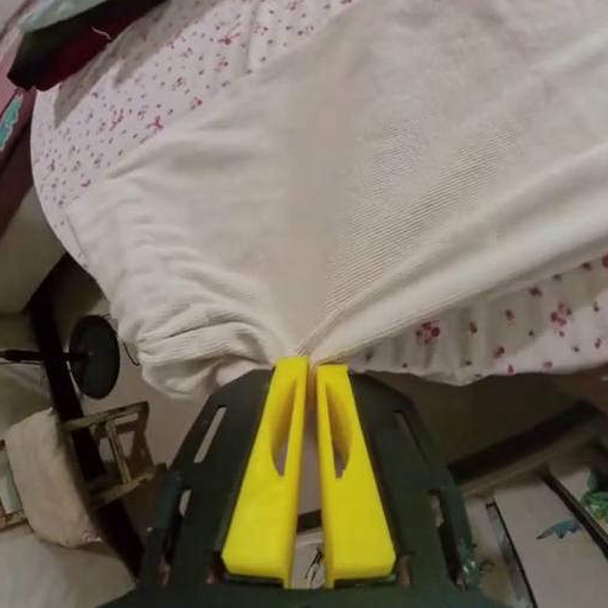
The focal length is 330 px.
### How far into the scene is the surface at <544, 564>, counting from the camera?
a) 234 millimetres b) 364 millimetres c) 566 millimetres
a

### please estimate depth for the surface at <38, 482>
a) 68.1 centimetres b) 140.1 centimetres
a

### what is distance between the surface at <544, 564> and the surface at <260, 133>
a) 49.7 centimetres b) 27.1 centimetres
a

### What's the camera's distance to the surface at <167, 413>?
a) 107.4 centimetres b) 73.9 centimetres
a

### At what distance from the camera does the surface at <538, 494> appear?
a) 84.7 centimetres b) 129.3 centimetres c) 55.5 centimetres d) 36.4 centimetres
d

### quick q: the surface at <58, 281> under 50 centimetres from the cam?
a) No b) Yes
a

